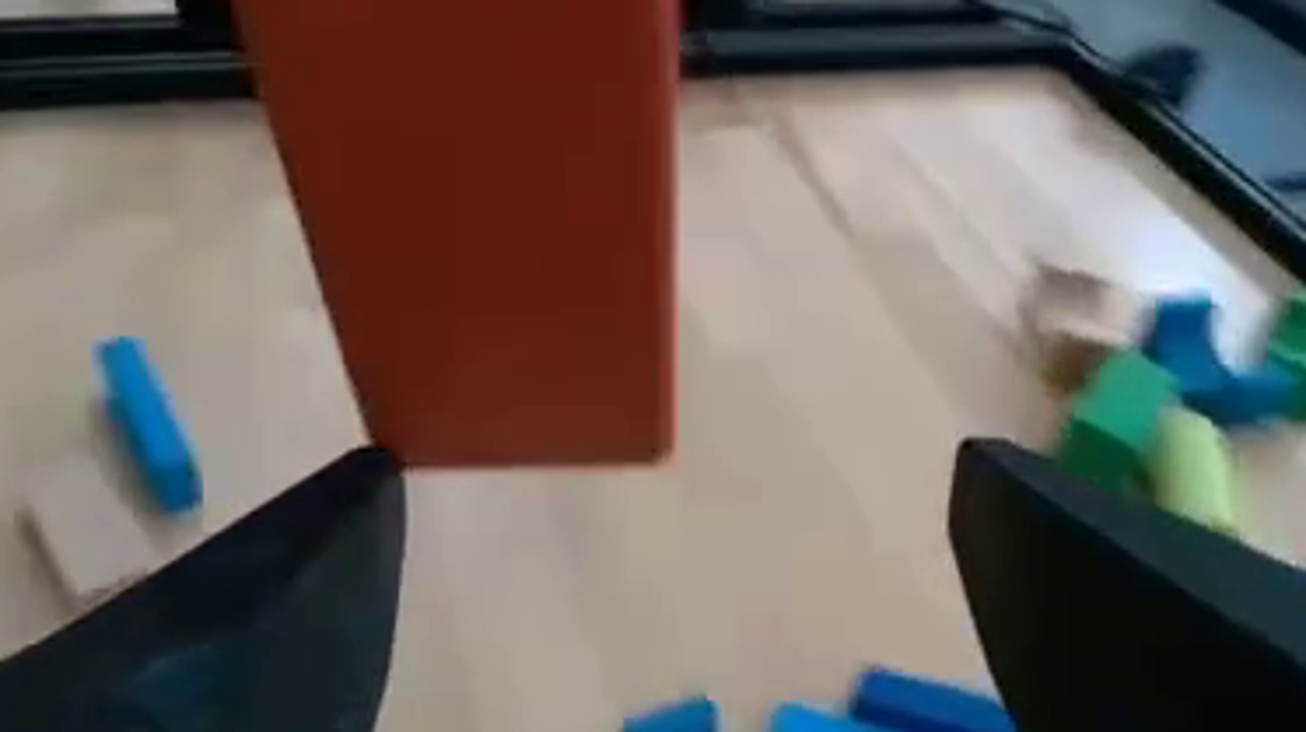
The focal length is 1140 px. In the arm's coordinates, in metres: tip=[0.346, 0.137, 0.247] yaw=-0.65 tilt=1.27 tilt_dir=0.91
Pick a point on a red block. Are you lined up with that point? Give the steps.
Red block: pixel (453, 61)
Where the gripper would land, going straight down: (671, 508)
Gap right in the picture ≈ -0.020 m
Gap up in the picture ≈ -0.003 m
Picture right, in the arm's axes = (cos(yaw), sin(yaw)) = (cos(-0.65), sin(-0.65)) = (0.796, -0.605)
Picture up, in the arm's axes = (-sin(yaw), cos(yaw)) = (0.605, 0.796)
Move = gap right * picture right + gap up * picture up = -0.020 * (0.796, -0.605) + (-0.003) * (0.605, 0.796) = (-0.018, 0.010) m
Goal = tip + move = (0.346, 0.137) + (-0.018, 0.010) = (0.328, 0.147) m
Distance to move = sqrt((-0.018)^2 + 0.010^2) = 0.021 m
Lined up (within 0.02 m)? 0.021 >= 0.02, so no
